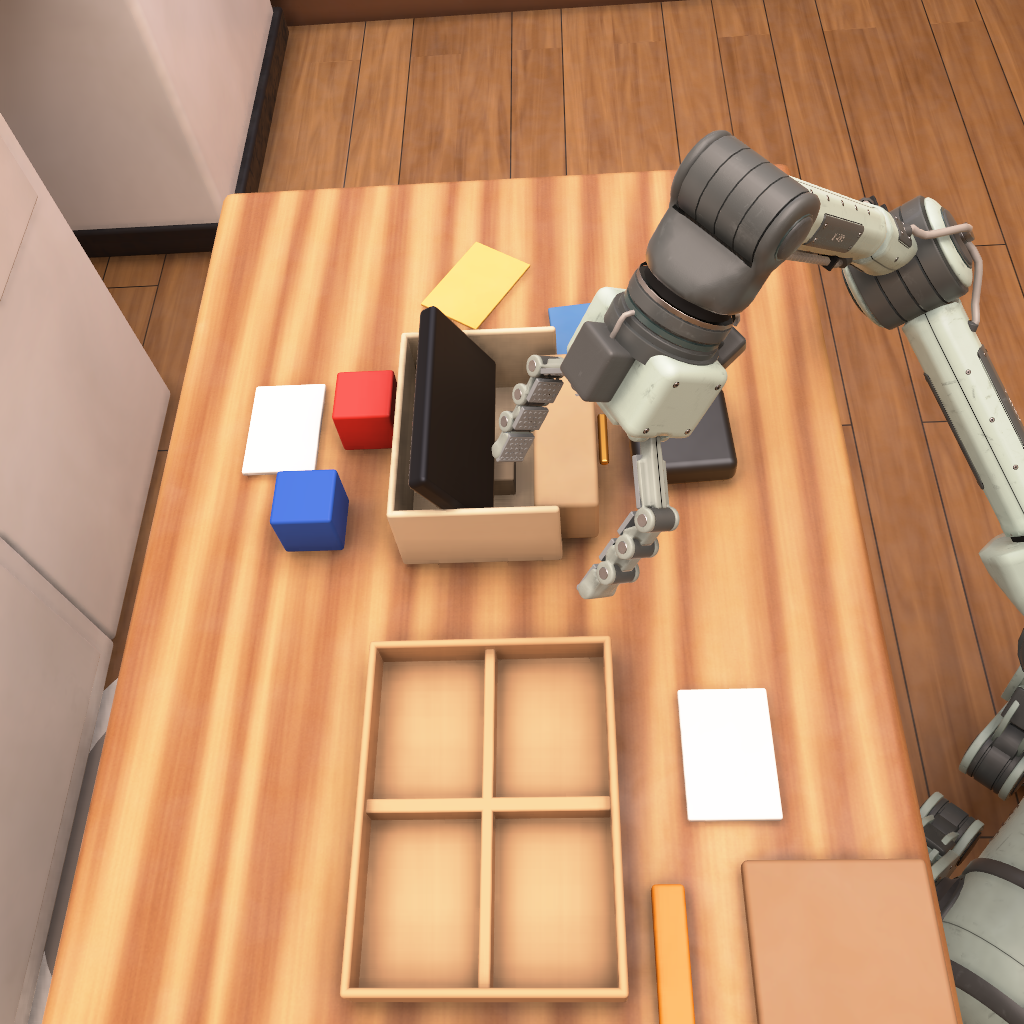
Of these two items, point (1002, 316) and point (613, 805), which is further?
point (1002, 316)

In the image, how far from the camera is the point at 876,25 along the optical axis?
2.449 meters

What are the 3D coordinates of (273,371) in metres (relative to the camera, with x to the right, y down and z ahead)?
(-0.223, -0.131, 0.917)

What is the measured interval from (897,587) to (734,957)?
1.172m

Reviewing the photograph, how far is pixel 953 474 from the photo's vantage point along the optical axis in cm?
178.2

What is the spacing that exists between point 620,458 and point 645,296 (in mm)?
311

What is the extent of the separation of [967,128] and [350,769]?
7.166ft

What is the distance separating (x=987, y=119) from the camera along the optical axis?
2248 mm

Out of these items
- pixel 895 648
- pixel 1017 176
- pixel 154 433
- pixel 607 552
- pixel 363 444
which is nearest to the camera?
pixel 607 552

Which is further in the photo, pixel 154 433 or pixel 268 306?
pixel 154 433

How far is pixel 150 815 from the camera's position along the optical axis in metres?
0.713

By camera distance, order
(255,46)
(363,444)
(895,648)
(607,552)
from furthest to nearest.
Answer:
(255,46) > (895,648) > (363,444) > (607,552)

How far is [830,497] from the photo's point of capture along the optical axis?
806mm

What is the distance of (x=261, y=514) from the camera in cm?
83.8

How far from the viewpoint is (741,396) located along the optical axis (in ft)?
2.833

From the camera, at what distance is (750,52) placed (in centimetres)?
243.1

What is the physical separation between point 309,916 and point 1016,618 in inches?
54.22

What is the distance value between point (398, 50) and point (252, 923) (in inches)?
93.81

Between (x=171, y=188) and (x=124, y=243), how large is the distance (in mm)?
208

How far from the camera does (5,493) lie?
4.629 feet

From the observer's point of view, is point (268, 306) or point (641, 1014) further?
point (268, 306)

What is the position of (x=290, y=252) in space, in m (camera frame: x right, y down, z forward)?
(-0.224, -0.263, 0.995)

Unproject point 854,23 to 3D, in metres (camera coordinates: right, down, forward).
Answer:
(0.858, -1.223, 2.459)
